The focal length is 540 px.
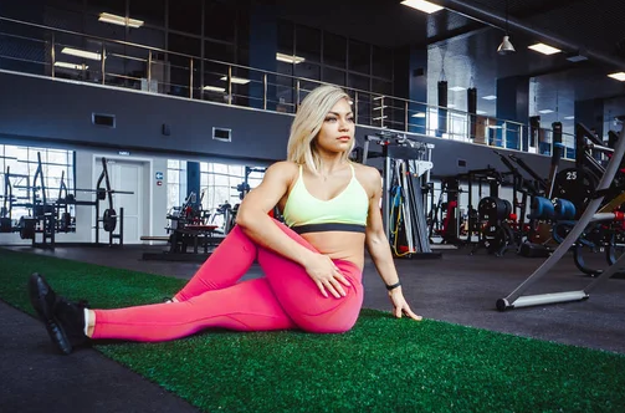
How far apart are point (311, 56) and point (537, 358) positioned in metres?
13.6

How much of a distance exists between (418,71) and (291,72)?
3509 mm

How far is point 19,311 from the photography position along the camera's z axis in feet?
8.54

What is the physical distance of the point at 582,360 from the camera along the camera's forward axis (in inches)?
66.6

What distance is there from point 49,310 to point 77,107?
873 cm

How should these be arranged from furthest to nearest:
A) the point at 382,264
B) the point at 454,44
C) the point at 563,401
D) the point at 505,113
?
the point at 505,113 > the point at 454,44 > the point at 382,264 > the point at 563,401

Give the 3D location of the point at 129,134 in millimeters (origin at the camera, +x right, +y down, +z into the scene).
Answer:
(-3352, -1312, 9915)

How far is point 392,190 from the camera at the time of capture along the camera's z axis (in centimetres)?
683

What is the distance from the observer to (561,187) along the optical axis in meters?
4.02

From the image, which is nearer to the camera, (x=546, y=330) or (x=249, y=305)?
(x=249, y=305)

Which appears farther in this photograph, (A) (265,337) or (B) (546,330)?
(B) (546,330)

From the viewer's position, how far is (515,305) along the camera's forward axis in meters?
2.72

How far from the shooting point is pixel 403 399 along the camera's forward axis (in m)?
1.25

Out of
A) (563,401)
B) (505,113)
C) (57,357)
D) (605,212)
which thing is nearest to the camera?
(563,401)

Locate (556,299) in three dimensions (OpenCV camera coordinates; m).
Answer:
(1.32, 0.50, 2.89)

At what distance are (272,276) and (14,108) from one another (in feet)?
28.5

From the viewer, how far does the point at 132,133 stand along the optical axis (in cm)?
995

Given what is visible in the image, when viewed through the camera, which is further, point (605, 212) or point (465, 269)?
point (465, 269)

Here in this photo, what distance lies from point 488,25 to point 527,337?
1163 cm

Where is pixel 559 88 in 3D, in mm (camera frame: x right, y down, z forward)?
(8161, -3875, 17593)

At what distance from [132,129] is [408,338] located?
29.5ft

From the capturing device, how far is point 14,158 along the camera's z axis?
13.5 m

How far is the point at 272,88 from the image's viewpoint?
12.6 metres
